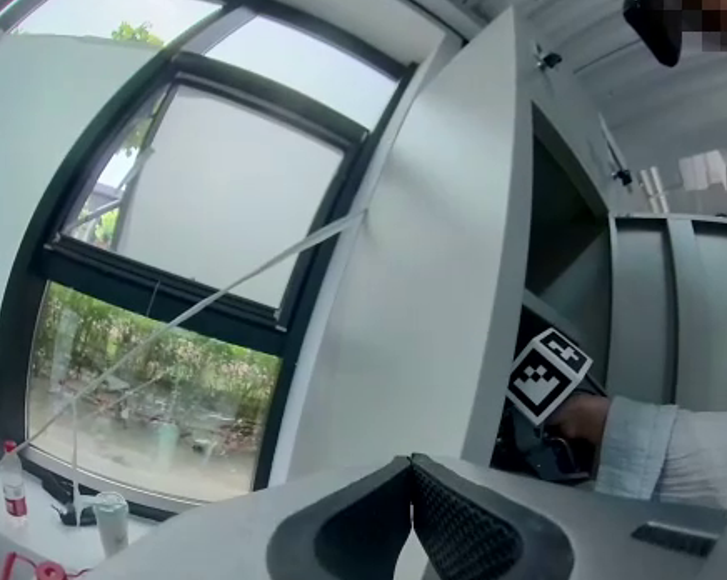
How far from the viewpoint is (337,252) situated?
2.488ft

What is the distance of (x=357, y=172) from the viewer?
914 mm

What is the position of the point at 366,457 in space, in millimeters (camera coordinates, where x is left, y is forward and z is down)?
(2, 201, 153)

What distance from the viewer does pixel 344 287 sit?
50.5cm

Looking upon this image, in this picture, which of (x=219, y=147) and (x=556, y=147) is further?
(x=219, y=147)

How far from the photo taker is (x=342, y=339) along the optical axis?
1.273ft

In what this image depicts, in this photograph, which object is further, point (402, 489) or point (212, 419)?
point (212, 419)

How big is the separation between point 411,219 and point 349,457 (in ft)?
0.963

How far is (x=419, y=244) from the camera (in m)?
0.271

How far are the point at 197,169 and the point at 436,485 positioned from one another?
109.2 cm

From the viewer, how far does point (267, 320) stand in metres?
0.740

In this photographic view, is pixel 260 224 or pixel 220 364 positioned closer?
pixel 220 364

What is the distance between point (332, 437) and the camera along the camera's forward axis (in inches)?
11.36

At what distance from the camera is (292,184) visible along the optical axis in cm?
93.1

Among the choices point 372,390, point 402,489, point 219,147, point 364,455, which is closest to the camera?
point 402,489

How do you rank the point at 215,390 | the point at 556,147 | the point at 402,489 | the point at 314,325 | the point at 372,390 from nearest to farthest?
the point at 402,489
the point at 372,390
the point at 556,147
the point at 314,325
the point at 215,390

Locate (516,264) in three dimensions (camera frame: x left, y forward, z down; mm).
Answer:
(-105, 157, -21)

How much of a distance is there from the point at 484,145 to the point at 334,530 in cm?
30.8

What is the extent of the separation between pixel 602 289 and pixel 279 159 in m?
1.055

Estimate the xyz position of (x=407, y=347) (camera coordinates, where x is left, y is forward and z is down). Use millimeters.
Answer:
(-38, 212, 50)

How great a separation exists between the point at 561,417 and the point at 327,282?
24.90 inches

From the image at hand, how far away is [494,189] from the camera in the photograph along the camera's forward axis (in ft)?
0.610

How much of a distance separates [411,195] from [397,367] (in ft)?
0.849
